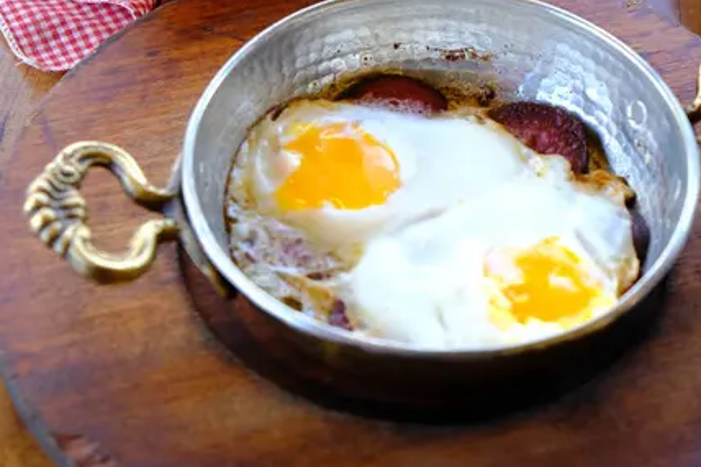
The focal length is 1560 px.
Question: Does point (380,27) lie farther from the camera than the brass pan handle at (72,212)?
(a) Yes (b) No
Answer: (a)

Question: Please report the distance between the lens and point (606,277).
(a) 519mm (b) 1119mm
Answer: (a)

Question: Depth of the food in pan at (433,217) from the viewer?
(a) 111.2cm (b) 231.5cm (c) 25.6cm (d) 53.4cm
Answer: (d)

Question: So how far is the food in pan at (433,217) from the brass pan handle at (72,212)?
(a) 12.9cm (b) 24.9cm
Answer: (a)

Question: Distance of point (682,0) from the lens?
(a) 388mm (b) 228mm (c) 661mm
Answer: (c)

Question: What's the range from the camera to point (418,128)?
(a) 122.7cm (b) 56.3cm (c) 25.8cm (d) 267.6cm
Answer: (b)

